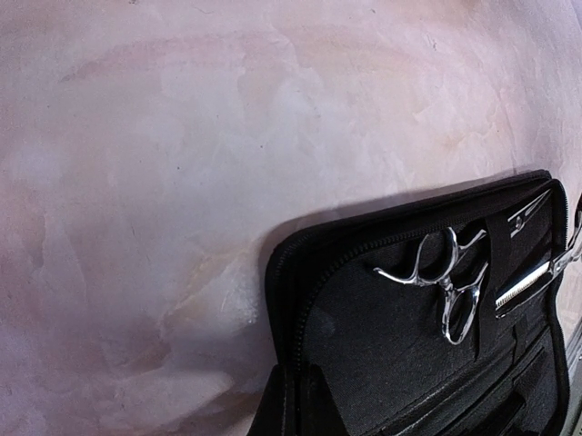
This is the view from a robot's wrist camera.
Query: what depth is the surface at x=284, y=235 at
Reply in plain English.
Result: The surface at x=284, y=235 is at a depth of 96 mm.
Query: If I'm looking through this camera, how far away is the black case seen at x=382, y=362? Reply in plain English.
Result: From the viewpoint of this photo, the black case seen at x=382, y=362 is 111 mm away.
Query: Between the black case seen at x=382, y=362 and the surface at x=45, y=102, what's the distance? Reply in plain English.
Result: The direct distance between the black case seen at x=382, y=362 and the surface at x=45, y=102 works out to 140 mm.
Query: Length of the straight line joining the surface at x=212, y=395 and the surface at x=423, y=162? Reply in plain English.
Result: The surface at x=212, y=395 and the surface at x=423, y=162 are 116 mm apart.
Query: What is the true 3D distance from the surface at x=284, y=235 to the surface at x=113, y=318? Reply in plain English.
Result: The 3D distance between the surface at x=284, y=235 and the surface at x=113, y=318 comes to 55 mm.
